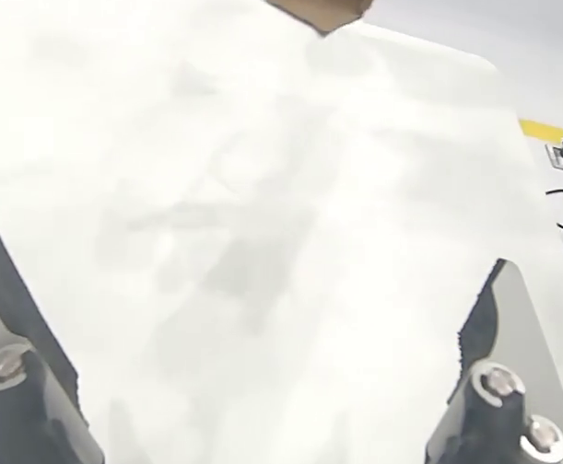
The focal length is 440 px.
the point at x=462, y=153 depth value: 0.451 meters
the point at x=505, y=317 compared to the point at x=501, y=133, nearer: the point at x=505, y=317
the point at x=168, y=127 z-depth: 0.380 meters
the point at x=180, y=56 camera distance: 0.447 meters
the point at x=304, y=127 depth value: 0.420 meters
